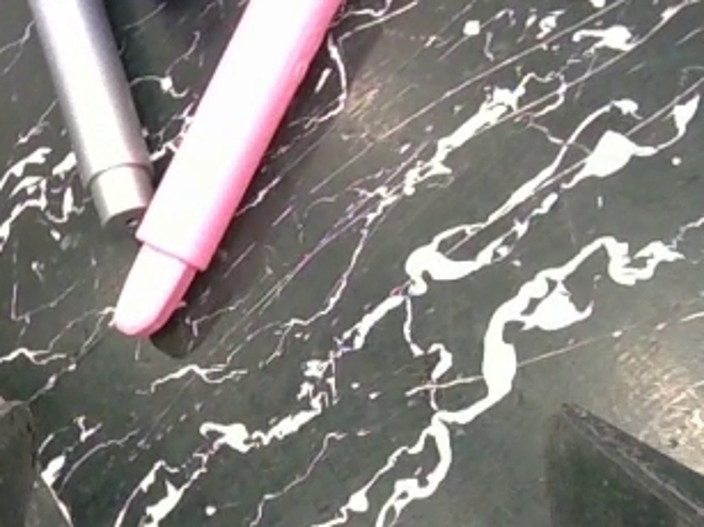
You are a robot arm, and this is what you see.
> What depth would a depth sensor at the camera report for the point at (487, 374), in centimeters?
about 32.4 centimetres
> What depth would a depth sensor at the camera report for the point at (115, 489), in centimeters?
about 35.6 centimetres
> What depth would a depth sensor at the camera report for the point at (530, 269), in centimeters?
about 33.2 centimetres
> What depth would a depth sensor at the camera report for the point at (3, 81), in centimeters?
about 45.1 centimetres
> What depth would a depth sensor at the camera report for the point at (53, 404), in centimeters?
about 37.9 centimetres
